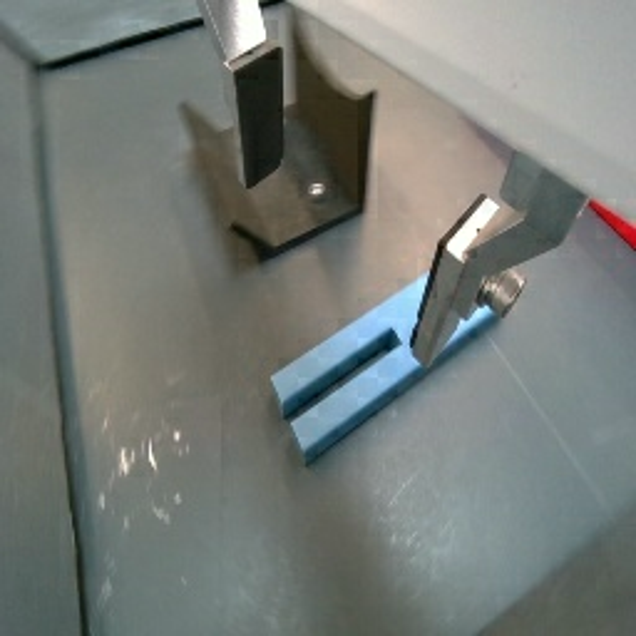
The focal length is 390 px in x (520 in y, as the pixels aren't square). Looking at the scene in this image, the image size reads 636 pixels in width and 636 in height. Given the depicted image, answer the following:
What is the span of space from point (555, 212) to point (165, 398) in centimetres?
21.2

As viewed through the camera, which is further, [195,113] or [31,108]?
[31,108]

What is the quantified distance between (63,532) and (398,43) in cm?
21.3

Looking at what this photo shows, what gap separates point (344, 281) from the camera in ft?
0.891

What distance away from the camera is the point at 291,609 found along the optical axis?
0.599ft

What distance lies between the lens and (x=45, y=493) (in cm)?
19.2

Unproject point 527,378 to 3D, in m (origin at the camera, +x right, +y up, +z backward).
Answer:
(0.132, -0.027, -0.235)

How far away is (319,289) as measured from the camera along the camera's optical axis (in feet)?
0.882

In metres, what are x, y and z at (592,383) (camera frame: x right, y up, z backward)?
(0.170, -0.029, -0.233)

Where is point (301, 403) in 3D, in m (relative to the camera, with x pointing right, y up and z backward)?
(-0.005, -0.036, -0.226)

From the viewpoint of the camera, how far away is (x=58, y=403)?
0.221 metres

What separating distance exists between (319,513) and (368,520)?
26 millimetres

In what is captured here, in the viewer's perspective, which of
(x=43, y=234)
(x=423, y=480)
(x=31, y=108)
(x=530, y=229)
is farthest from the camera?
(x=31, y=108)

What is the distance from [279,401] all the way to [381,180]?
0.573ft

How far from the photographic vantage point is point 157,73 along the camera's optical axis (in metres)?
0.401

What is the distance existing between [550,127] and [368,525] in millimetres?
172

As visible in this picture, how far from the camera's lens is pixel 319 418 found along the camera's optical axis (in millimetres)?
210

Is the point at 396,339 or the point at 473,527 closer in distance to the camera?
the point at 473,527

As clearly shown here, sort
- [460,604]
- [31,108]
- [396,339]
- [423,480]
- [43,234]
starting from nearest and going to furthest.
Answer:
[460,604] → [423,480] → [396,339] → [43,234] → [31,108]

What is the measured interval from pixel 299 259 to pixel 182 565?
16.3 centimetres

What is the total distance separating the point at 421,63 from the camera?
7.2 centimetres

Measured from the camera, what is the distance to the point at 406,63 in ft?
0.242

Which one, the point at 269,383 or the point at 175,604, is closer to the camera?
the point at 175,604
